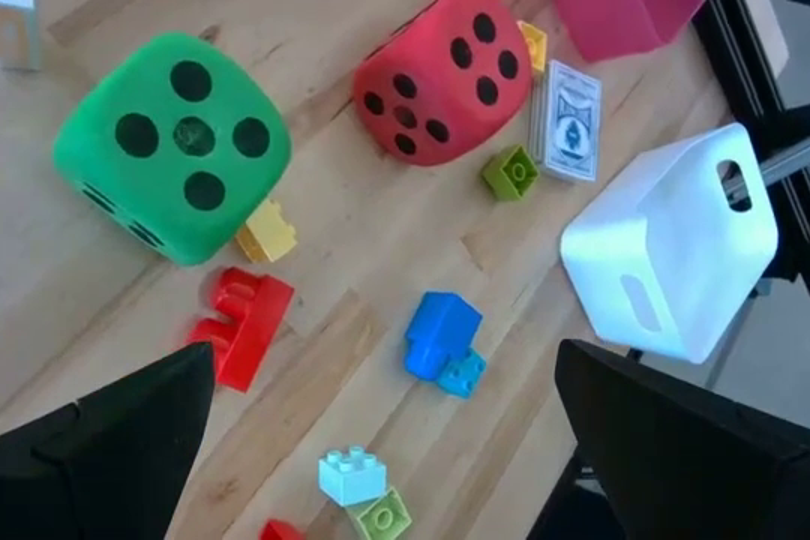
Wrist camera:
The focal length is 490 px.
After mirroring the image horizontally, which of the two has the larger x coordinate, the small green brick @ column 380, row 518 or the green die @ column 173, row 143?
the green die
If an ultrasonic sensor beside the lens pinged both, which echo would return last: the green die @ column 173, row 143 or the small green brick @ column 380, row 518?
the small green brick
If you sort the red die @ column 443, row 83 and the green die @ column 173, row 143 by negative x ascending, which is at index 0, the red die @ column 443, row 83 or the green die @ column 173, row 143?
the red die
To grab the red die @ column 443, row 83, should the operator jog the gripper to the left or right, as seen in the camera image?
right
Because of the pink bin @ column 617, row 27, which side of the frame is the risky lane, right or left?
right
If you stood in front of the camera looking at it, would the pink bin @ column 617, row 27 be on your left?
yes
